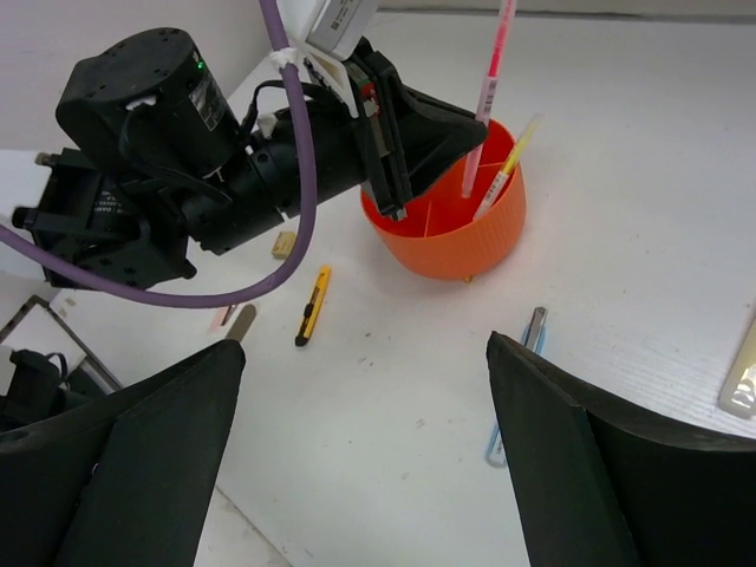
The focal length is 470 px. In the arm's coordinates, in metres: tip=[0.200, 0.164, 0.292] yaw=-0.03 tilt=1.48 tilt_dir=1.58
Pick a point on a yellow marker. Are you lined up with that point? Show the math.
Yellow marker: pixel (321, 284)
Spot straight below the gripper: (503, 496)
Gap right in the picture ≈ -0.166 m
Gap up in the picture ≈ 0.232 m
Picture right, in the arm's axes = (cos(yaw), sin(yaw)) = (cos(-0.03), sin(-0.03)) = (1.000, -0.030)
Picture up, in the arm's axes = (-sin(yaw), cos(yaw)) = (0.030, 1.000)
Move = gap right * picture right + gap up * picture up = -0.166 * (1.000, -0.030) + 0.232 * (0.030, 1.000) = (-0.159, 0.237) m
Target = tip + move = (0.200, 0.164) + (-0.159, 0.237) = (0.041, 0.401) m
Length of the move = sqrt((-0.159)^2 + 0.237^2) = 0.285 m
Lined up (within 0.02 m)? 0.285 >= 0.02, so no
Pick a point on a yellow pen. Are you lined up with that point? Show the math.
Yellow pen: pixel (523, 141)
Spot straight below the gripper: (503, 496)
Gap right in the picture ≈ 0.074 m
Gap up in the picture ≈ 0.245 m
Picture right, in the arm's axes = (cos(yaw), sin(yaw)) = (cos(-0.03), sin(-0.03)) = (1.000, -0.030)
Picture up, in the arm's axes = (-sin(yaw), cos(yaw)) = (0.030, 1.000)
Move = gap right * picture right + gap up * picture up = 0.074 * (1.000, -0.030) + 0.245 * (0.030, 1.000) = (0.081, 0.243) m
Target = tip + move = (0.200, 0.164) + (0.081, 0.243) = (0.281, 0.407) m
Length of the move = sqrt(0.081^2 + 0.243^2) = 0.256 m
Lined up (within 0.02 m)? 0.256 >= 0.02, so no
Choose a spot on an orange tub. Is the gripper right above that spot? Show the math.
Orange tub: pixel (440, 242)
Spot straight below the gripper: (503, 496)
Gap right in the picture ≈ -0.009 m
Gap up in the picture ≈ 0.183 m
Picture right, in the arm's axes = (cos(yaw), sin(yaw)) = (cos(-0.03), sin(-0.03)) = (1.000, -0.030)
Picture up, in the arm's axes = (-sin(yaw), cos(yaw)) = (0.030, 1.000)
Move = gap right * picture right + gap up * picture up = -0.009 * (1.000, -0.030) + 0.183 * (0.030, 1.000) = (-0.004, 0.183) m
Target = tip + move = (0.200, 0.164) + (-0.004, 0.183) = (0.196, 0.347) m
Length of the move = sqrt((-0.004)^2 + 0.183^2) = 0.183 m
Lined up (within 0.02 m)? 0.183 >= 0.02, so no
